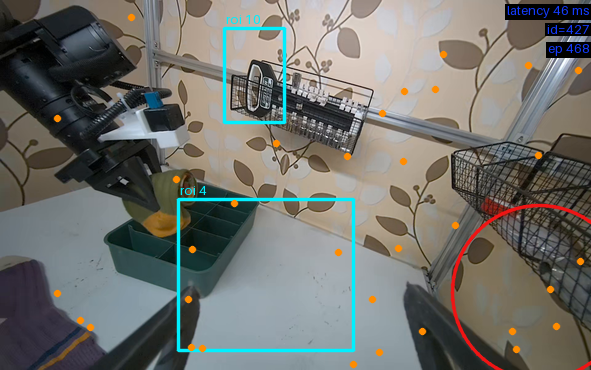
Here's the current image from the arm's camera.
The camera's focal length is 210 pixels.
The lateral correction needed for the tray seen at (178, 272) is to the left.
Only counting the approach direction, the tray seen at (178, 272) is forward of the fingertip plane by 22.9 cm.
